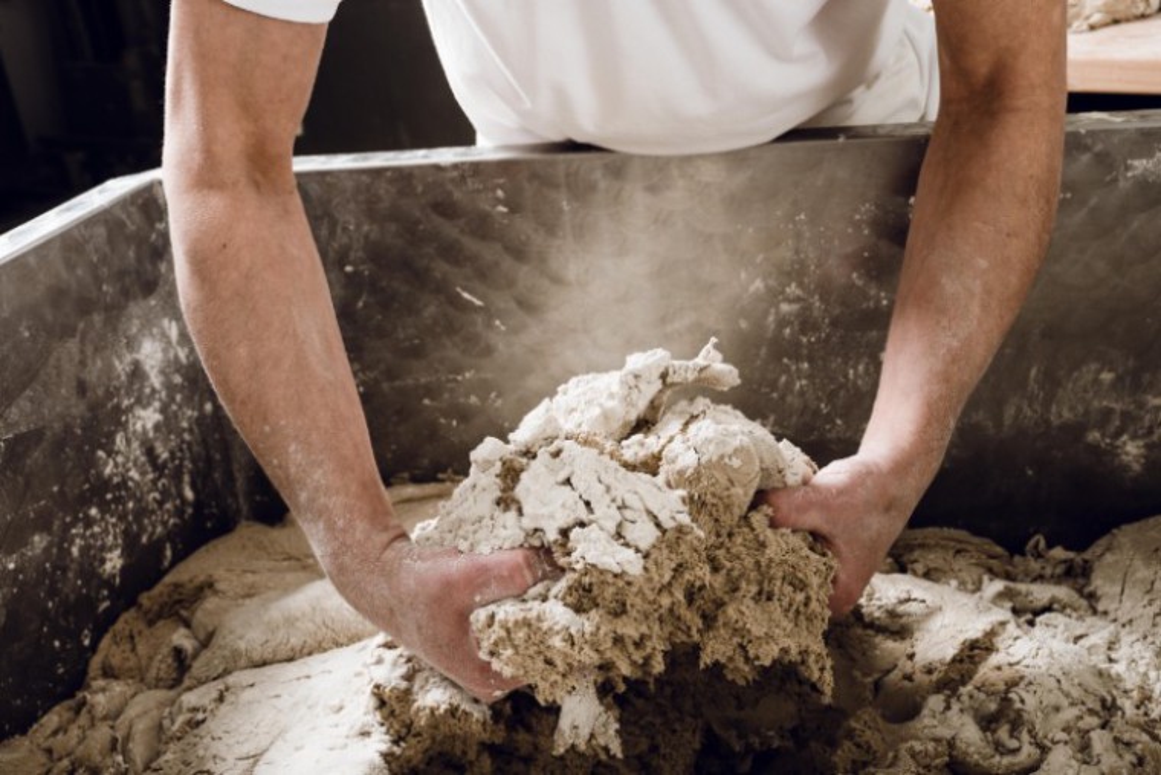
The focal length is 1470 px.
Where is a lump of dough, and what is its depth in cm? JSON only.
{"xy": [640, 544], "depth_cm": 91.6}
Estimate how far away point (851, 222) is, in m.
1.24
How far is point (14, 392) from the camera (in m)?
1.08
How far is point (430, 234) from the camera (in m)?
1.25
